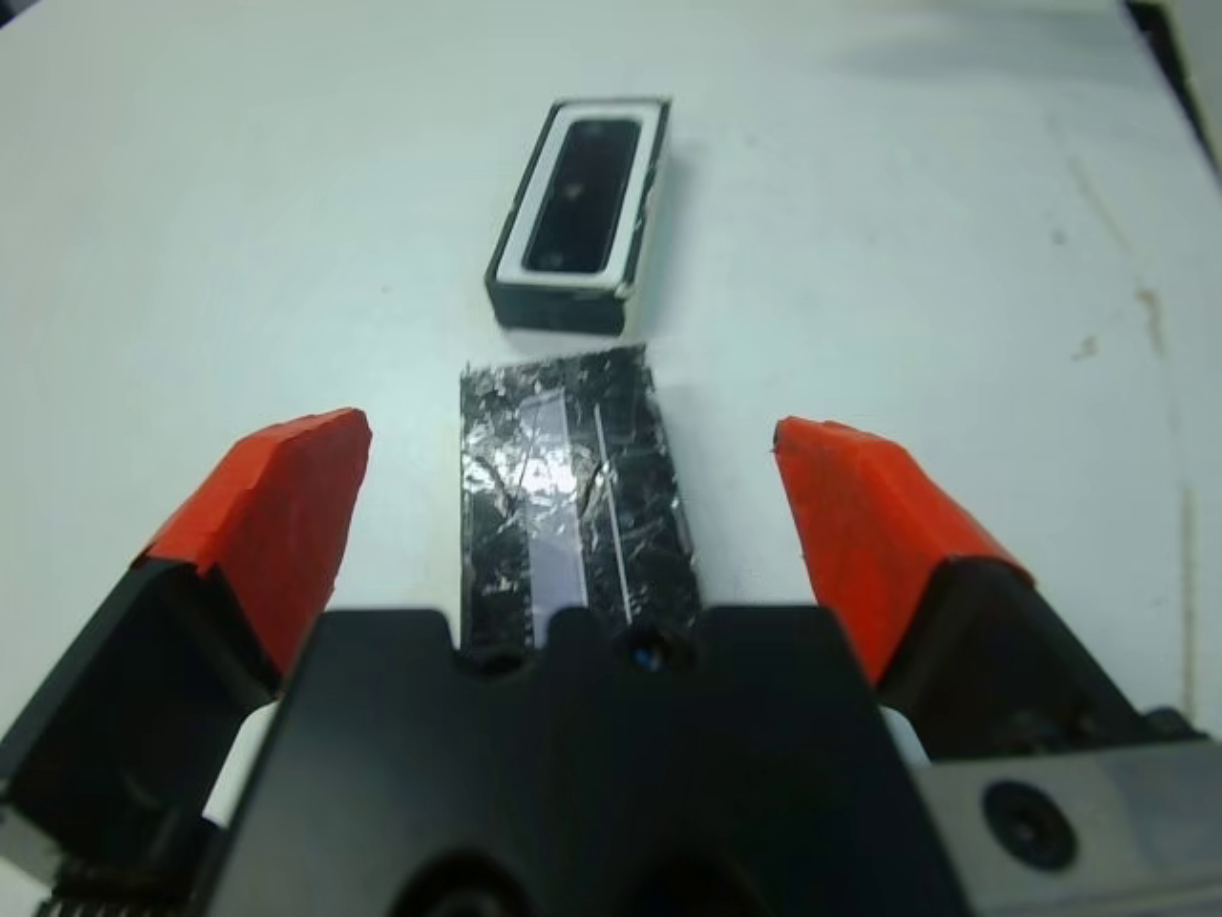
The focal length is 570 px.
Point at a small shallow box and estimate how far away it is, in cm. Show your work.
Location: (569, 247)
Edges: (514, 198), (649, 225)
Size in the image = √((649 - 514)² + (225 - 198)²) = 138 px
Physical size ≈ 4.9 cm
Distance from the camera = focal length × physical size / size in the image = 570 × 4.9 / 138 = 20.2 cm
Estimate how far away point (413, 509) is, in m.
0.177
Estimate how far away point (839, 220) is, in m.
0.215
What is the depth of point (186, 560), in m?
0.070
